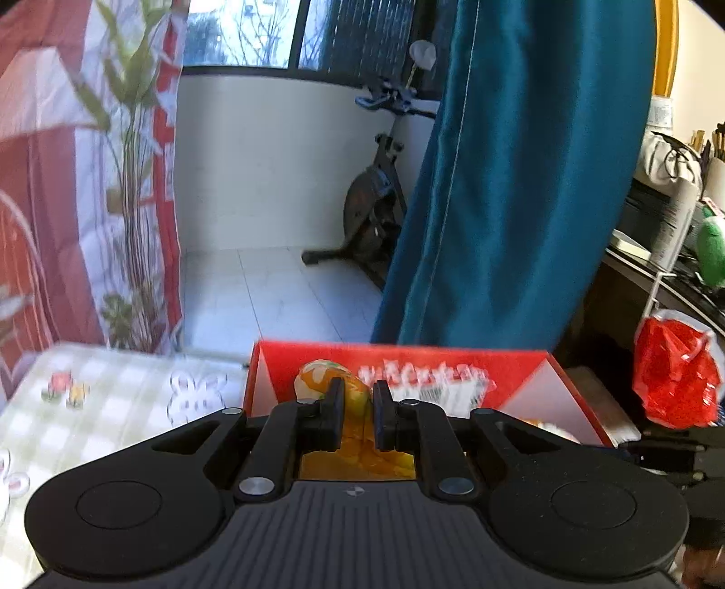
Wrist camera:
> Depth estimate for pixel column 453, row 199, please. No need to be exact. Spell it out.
thirty-five centimetres
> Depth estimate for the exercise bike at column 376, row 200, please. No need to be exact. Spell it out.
one hundred fifty centimetres
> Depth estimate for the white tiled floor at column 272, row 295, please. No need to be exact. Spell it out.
one hundred fifty-four centimetres
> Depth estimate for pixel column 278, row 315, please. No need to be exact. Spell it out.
one hundred forty-two centimetres
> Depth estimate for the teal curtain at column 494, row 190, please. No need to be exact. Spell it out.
thirty-five centimetres
